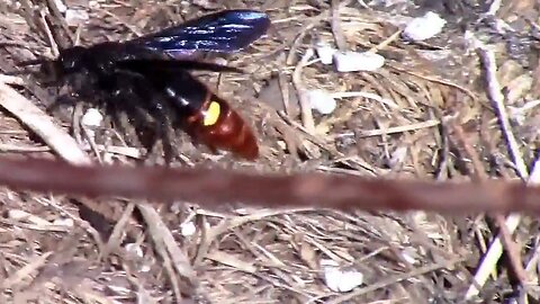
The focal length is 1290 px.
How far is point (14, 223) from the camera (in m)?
0.103
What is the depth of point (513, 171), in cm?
10.6
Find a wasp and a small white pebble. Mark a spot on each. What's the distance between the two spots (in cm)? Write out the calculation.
Wasp: at (173, 76), depth ~ 10.5 cm
Small white pebble: at (358, 61), depth ~ 11.0 cm
Difference in the image plane ~ 1.5 cm
Depth difference = 11.0 - 10.5 = 0.5 cm
Distance = sqrt(difference in the image plane**2 + depth difference**2) = sqrt(1.5**2 + 0.5**2) = 1.6 cm
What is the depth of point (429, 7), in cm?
11.4
